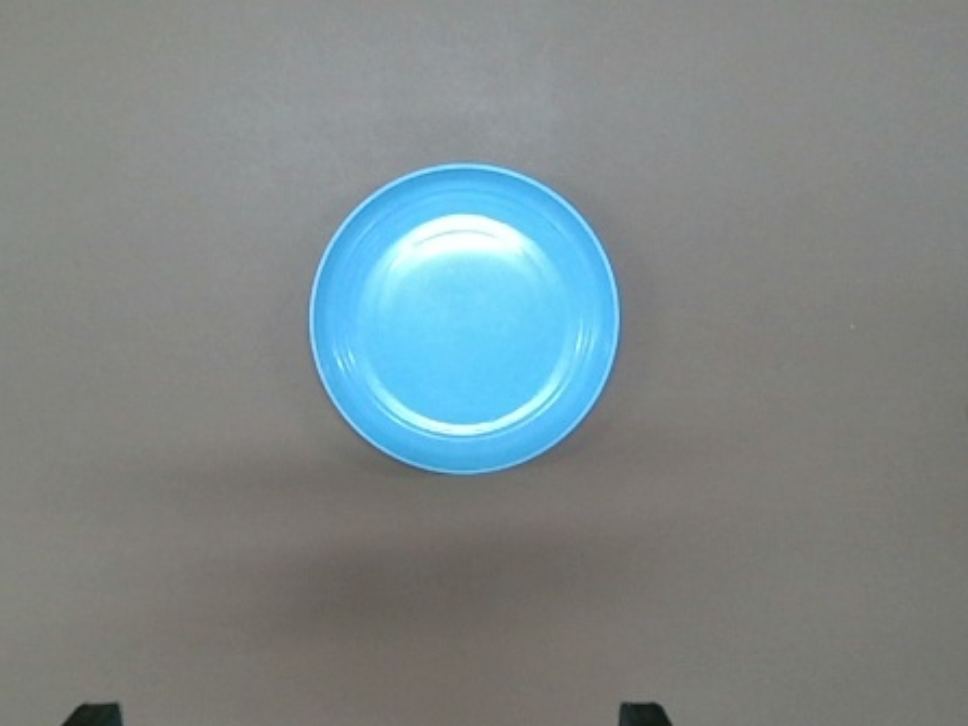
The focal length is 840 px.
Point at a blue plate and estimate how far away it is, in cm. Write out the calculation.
Position in the image: (464, 319)
Edges: (308, 320), (620, 320)
Span in pixels = 620 - 308 = 312 px
Actual span: about 19.8 cm
Depth = focal length * actual span / span in pixels = 840 * 19.8 / 312 = 53.3 cm
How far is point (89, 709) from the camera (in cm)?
14.5
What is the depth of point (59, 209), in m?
0.545
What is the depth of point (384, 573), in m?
0.585
